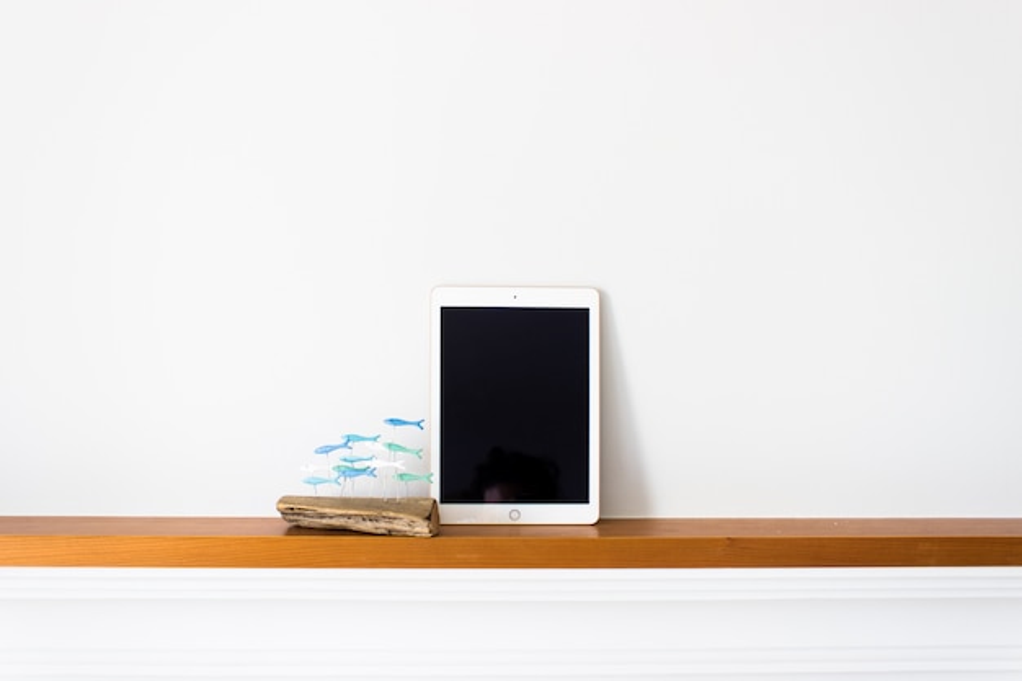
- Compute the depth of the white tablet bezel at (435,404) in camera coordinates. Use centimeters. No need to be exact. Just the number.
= 146
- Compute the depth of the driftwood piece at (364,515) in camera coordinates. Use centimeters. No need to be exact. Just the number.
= 138
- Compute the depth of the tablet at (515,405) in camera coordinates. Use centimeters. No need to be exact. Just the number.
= 147
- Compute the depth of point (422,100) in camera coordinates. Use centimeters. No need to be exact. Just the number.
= 149
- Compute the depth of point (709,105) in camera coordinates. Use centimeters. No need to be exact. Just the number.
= 150
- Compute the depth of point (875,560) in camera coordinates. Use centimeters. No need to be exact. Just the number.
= 140
